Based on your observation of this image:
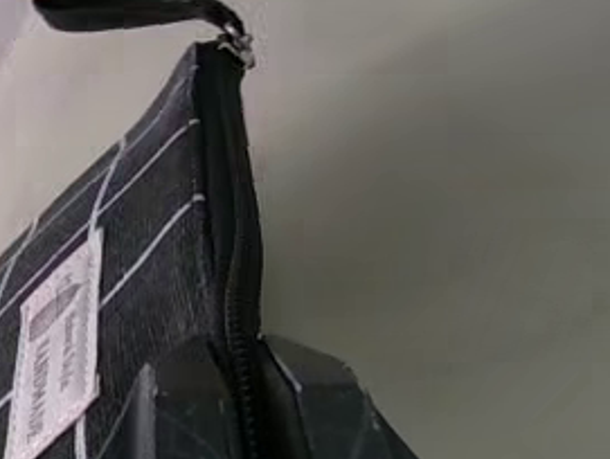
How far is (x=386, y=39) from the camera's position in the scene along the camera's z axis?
0.273 meters

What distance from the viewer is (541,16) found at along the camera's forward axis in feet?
0.798

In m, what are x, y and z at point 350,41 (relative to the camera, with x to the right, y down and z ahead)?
(0.012, -0.056, 0.283)

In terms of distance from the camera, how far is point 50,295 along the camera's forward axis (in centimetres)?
16.6

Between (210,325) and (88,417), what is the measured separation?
3.0 cm

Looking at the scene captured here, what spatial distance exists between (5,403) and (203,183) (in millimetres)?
56

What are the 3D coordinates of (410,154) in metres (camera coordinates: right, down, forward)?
(0.024, -0.017, 0.222)

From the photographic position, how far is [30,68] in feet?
1.403

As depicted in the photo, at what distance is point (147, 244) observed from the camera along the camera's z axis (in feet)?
0.467

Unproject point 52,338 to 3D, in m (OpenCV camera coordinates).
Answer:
(-0.045, 0.019, 0.153)

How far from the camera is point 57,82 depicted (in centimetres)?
39.1

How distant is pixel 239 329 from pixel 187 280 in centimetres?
2.3

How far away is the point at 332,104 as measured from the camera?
0.846ft

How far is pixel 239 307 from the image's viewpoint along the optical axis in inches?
4.28

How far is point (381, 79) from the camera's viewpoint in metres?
0.257
